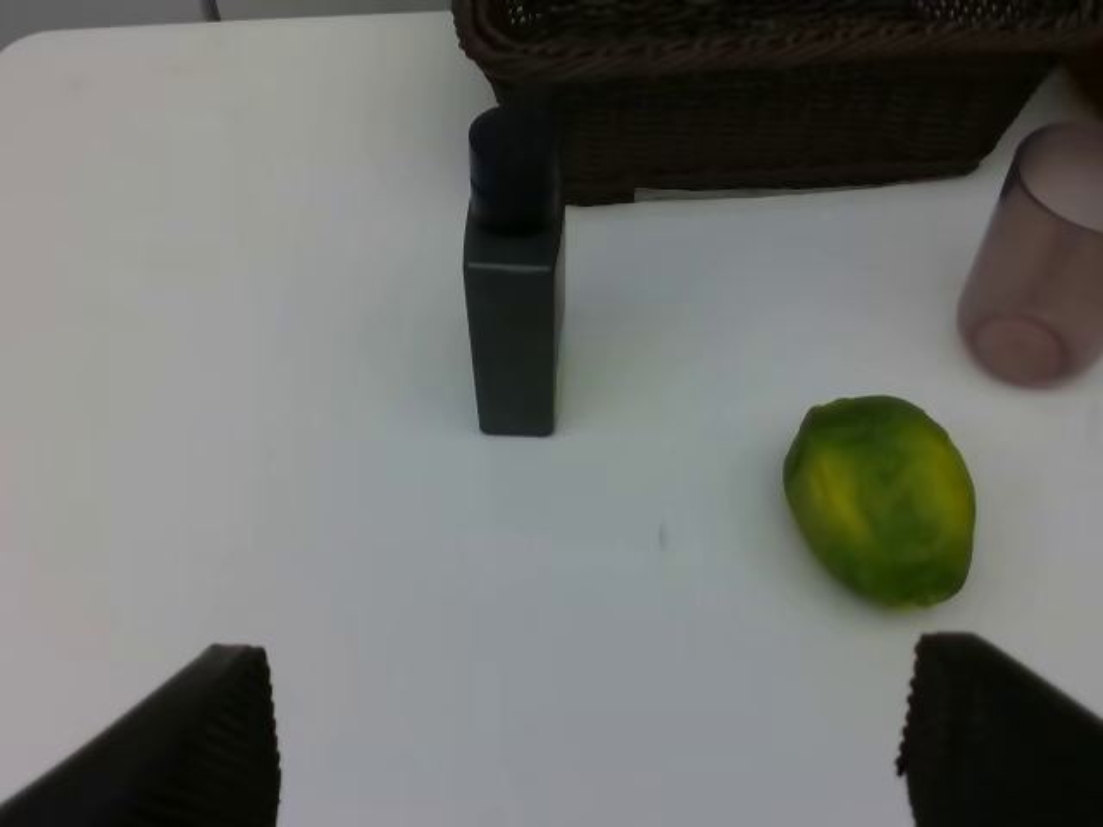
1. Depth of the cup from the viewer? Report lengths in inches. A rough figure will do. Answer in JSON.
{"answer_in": 17}
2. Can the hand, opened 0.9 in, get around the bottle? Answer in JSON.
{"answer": false}
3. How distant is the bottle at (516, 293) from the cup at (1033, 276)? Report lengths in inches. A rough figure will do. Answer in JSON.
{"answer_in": 8}
